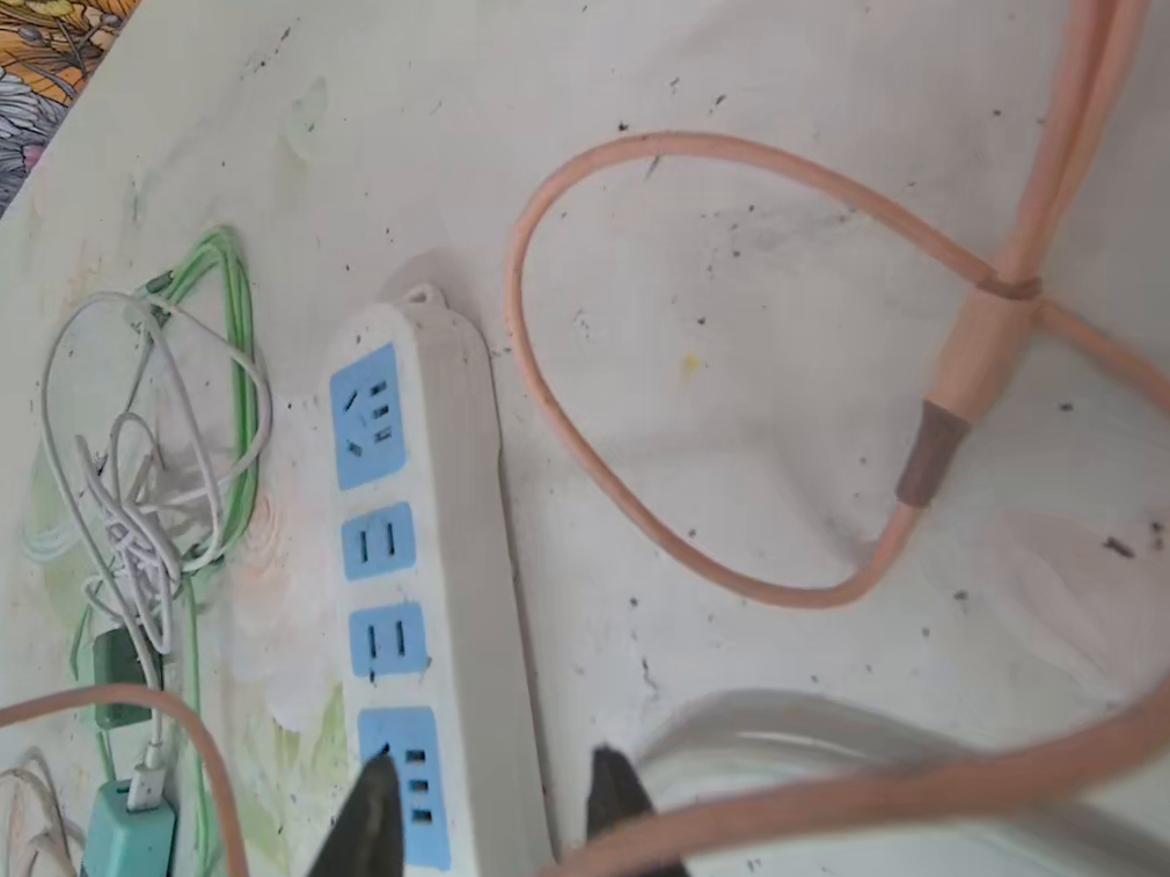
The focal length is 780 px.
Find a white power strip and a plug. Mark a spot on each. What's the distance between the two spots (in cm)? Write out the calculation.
White power strip: at (439, 665), depth: about 19.2 cm
Plug: at (131, 839), depth: about 33.7 cm
Gap across the image: about 19.0 cm
Depth gap = 33.7 - 19.2 = 14.5 cm
Total distance = sqrt(gap across the image^2 + depth gap^2) = sqrt(19.0^2 + 14.5^2) = 23.9 cm
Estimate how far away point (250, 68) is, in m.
0.369
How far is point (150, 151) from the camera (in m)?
0.461
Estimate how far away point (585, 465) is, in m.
0.197
